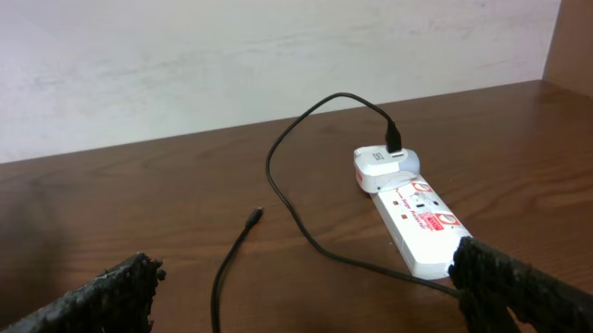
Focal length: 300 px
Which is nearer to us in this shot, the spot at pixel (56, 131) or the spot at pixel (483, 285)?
The spot at pixel (483, 285)
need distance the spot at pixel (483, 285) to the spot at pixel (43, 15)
68 cm
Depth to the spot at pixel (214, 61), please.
55 cm
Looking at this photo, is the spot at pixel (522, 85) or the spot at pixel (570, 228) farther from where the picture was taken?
The spot at pixel (522, 85)
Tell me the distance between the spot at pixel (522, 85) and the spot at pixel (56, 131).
93 cm
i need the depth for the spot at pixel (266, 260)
31 cm
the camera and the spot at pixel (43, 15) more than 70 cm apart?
No
